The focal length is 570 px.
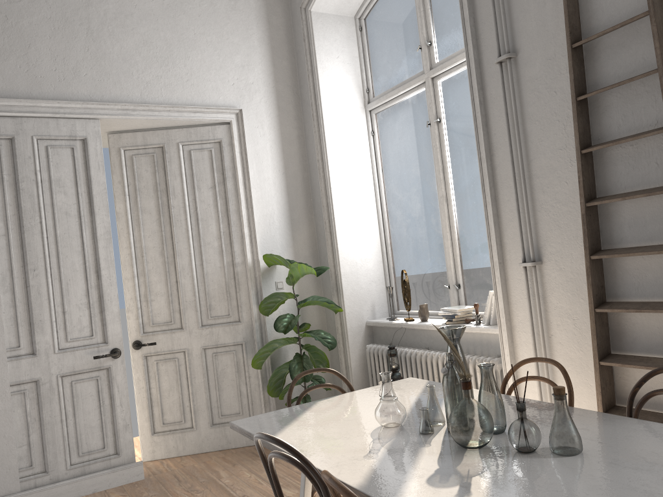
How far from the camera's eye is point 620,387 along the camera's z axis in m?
2.81

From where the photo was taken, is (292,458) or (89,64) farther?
(89,64)

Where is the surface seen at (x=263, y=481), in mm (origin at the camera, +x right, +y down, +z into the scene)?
(-480, 1621, 4073)

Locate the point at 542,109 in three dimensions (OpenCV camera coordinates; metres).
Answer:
(1.12, -0.77, 3.06)

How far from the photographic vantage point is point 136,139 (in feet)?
16.2

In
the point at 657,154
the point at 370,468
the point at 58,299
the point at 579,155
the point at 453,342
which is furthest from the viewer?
the point at 58,299

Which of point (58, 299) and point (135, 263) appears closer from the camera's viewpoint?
point (58, 299)

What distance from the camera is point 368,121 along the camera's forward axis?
17.3ft

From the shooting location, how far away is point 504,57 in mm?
3174

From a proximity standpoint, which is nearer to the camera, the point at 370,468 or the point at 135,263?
the point at 370,468

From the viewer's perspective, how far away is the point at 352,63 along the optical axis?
5258 mm

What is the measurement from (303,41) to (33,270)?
2.96m

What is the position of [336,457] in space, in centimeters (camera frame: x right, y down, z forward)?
(2, 74, 207)

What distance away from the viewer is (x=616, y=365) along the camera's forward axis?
2.70 meters

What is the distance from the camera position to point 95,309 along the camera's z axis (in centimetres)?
440

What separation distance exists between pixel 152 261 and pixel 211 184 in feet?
2.75

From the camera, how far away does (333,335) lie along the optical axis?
5.24 metres

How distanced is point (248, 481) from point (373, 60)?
3680 millimetres

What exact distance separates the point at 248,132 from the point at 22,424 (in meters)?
2.90

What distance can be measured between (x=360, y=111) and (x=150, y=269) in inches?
92.4

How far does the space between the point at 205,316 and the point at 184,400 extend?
2.42 ft

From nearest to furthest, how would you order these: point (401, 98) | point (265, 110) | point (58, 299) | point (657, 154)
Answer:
point (657, 154), point (58, 299), point (401, 98), point (265, 110)

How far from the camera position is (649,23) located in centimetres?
254
